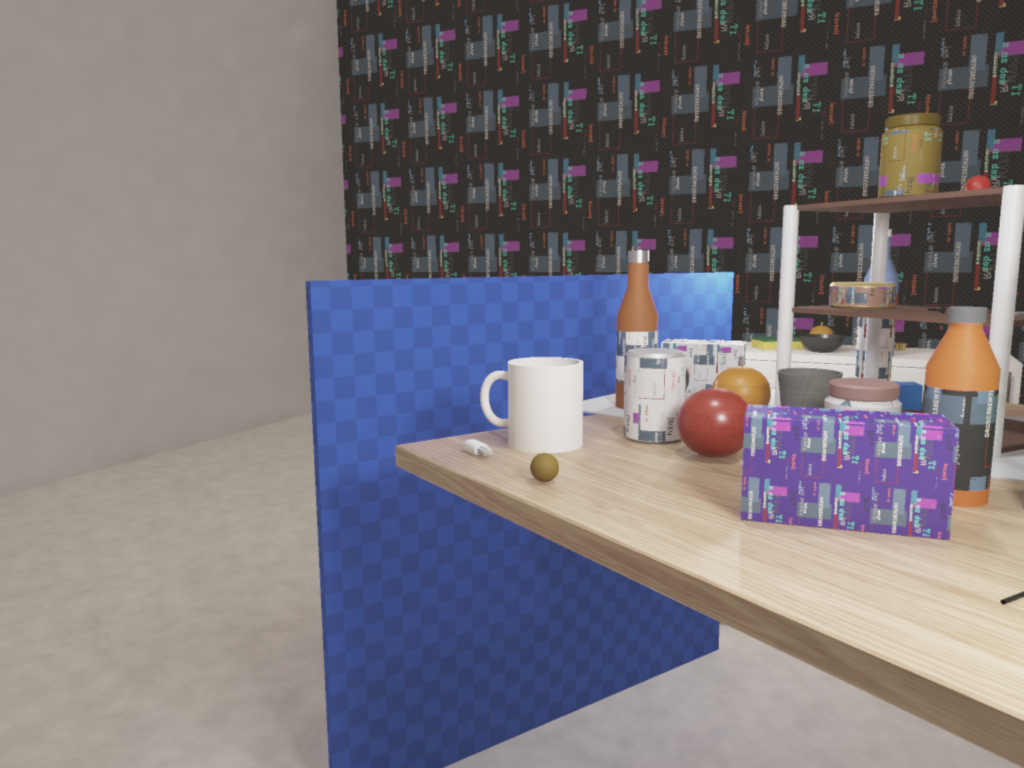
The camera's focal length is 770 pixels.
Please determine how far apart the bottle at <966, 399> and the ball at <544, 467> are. 38 cm.
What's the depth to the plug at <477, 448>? 87 cm.
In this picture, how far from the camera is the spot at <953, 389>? 67 cm.
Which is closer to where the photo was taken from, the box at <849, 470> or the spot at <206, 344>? The box at <849, 470>.
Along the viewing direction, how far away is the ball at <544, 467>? 75 cm.
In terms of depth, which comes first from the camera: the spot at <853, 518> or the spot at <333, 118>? The spot at <853, 518>.
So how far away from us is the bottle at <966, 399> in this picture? 67 cm.
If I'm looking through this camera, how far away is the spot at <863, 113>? 337 cm.
